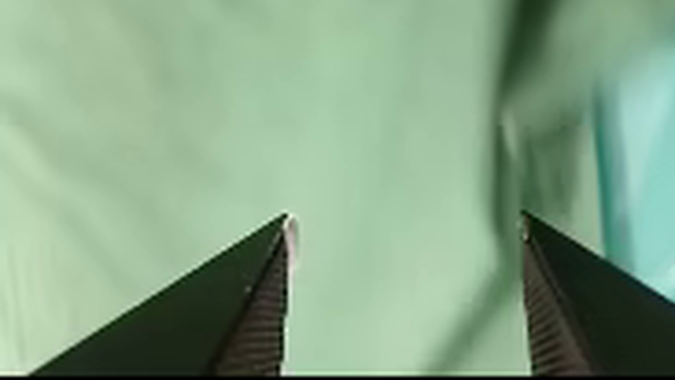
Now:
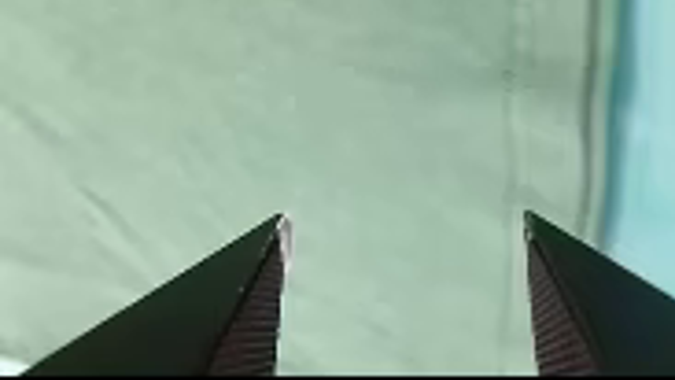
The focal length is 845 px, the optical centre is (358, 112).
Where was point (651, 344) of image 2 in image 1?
on the gripper
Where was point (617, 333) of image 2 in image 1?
on the gripper
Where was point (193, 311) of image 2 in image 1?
on the gripper
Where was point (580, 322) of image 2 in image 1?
on the gripper
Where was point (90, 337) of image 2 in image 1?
on the gripper
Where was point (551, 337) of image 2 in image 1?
on the gripper
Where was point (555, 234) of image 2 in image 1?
on the gripper
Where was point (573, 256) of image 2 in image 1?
on the gripper
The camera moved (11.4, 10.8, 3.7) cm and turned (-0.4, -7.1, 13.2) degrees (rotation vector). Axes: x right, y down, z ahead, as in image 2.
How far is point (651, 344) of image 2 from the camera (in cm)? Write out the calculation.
Match in image 1: it moves with the camera, so can't triangulate
Estimated depth ≈ 10.9 cm
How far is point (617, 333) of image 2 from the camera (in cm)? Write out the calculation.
Match in image 1: it moves with the camera, so can't triangulate
Estimated depth ≈ 11.3 cm
